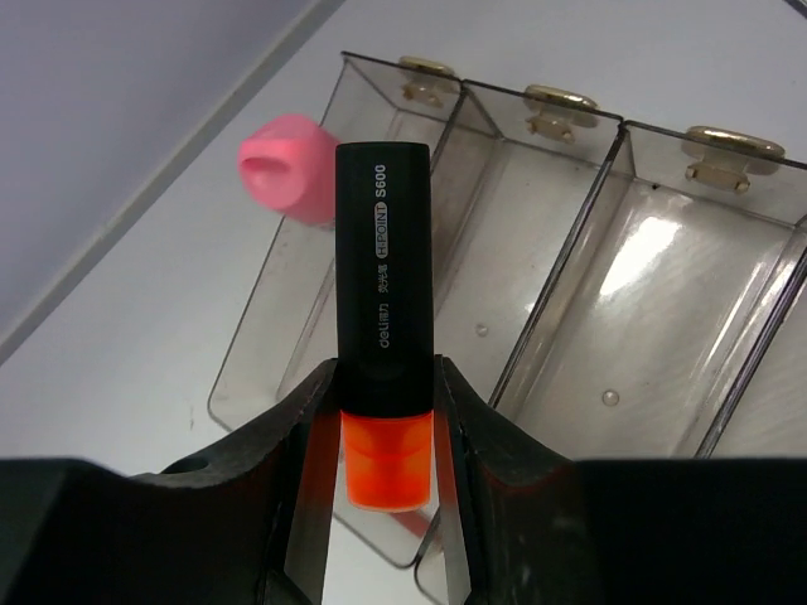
> What is the longest dimension of the orange-capped black marker?
10.2 cm
> With the gripper opened to 5 cm, will the orange-capped black marker fit between the fingers?
yes
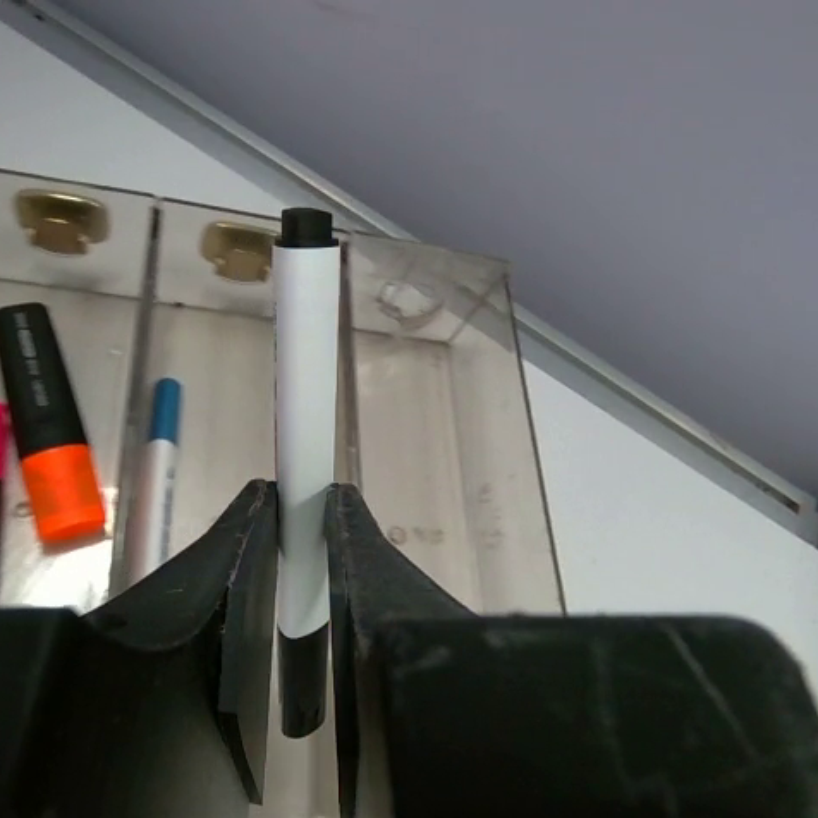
> With the gripper opened to 5.5 cm, will the orange marker fit between the fingers?
yes
